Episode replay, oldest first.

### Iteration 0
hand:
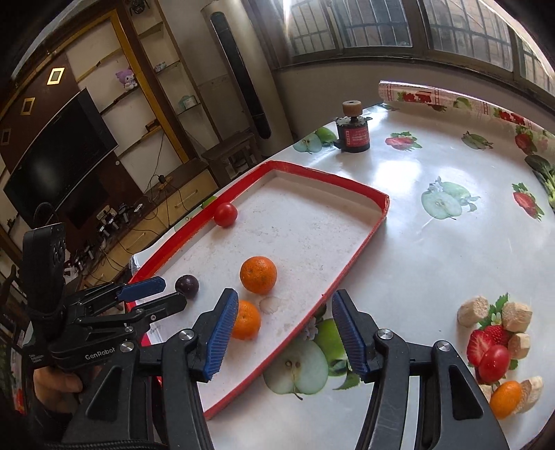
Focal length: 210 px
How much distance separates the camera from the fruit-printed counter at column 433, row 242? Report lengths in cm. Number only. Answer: 19.2
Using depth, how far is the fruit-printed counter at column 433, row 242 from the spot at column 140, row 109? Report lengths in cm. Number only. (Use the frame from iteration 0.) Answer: 214.7
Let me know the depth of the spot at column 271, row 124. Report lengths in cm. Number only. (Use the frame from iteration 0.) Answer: 176.7

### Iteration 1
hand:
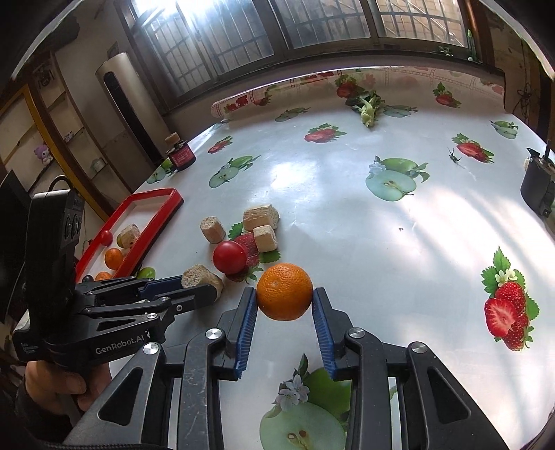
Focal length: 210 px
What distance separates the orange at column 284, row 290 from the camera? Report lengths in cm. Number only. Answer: 11.2
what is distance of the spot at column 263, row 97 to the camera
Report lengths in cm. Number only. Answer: 48.6
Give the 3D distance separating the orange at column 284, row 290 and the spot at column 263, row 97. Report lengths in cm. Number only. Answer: 55.7
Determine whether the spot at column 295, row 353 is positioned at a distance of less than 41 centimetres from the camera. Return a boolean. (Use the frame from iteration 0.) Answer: true
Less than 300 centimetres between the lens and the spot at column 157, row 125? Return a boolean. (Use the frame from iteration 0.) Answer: true
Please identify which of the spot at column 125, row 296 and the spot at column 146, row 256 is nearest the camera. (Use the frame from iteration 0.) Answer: spot at column 125, row 296
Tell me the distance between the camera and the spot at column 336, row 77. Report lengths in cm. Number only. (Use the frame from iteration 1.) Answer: 43.6
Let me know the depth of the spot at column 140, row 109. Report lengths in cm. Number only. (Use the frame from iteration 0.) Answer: 131.6
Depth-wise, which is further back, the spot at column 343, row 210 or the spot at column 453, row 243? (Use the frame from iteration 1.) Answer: spot at column 343, row 210
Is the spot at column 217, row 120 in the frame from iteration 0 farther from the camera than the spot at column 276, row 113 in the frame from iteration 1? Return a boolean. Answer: true
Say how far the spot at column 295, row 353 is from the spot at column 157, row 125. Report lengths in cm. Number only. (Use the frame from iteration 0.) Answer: 208.0
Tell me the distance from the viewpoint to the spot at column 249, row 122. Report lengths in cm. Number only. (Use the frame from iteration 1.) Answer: 54.3
